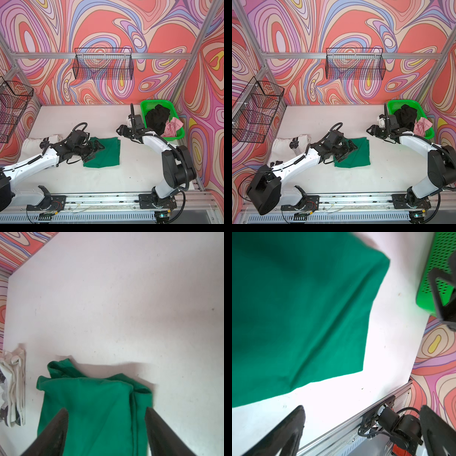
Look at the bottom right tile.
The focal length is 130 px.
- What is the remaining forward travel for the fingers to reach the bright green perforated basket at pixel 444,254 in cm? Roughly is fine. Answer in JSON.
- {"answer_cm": 33}
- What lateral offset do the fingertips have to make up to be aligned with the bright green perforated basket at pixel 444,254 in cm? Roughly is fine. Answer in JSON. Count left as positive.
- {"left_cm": -22}
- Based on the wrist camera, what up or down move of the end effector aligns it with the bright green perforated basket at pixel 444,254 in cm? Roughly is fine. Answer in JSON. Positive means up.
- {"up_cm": 13}
